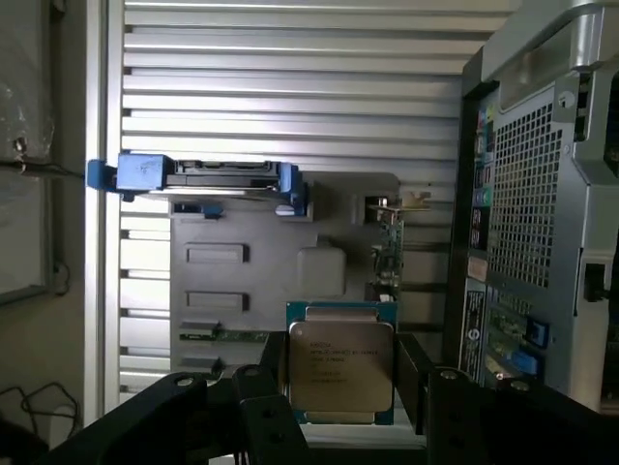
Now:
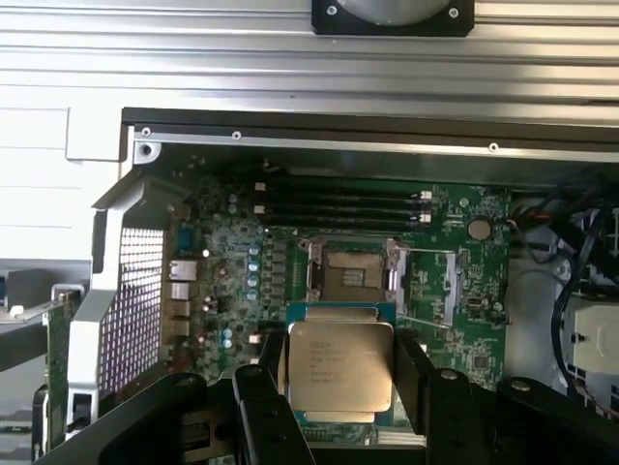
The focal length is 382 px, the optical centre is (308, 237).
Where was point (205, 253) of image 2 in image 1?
hidden
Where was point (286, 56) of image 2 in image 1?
out of view
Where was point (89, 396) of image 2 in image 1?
[602, 266]
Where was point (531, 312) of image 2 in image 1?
out of view
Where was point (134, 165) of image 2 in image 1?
out of view
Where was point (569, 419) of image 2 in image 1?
on the gripper
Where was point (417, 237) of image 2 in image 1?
out of view
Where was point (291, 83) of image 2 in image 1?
out of view
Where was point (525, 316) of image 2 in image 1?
out of view
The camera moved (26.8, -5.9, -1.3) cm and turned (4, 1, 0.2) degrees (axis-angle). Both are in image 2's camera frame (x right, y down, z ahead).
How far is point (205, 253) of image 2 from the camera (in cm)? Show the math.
Same point in image 1: hidden, so can't triangulate
Depth by eye ≈ 34.5 cm
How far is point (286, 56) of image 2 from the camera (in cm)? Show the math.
Same point in image 1: out of view, so can't triangulate
Depth by eye ≈ 38.4 cm
